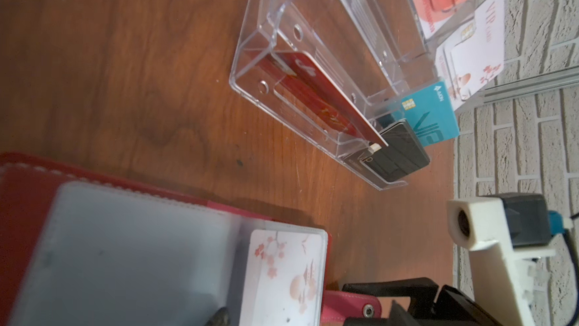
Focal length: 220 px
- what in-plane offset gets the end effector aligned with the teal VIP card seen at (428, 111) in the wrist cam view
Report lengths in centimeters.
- Right 10.1 cm, up 5.8 cm
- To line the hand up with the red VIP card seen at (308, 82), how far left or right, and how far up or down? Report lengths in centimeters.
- Right 0.1 cm, up 8.2 cm
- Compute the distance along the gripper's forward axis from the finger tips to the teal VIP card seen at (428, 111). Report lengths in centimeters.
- 13.0 cm
